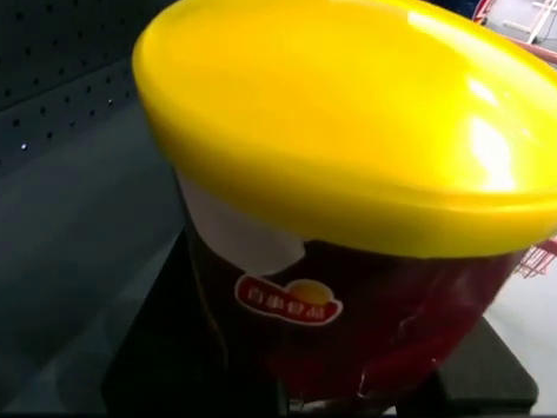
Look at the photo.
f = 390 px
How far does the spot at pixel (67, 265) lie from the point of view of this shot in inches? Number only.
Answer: 10.0
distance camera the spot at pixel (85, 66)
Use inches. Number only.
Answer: 13.5
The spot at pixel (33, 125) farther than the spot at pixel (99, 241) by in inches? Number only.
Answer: 1.8
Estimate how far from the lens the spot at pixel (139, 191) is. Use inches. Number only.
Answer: 12.0
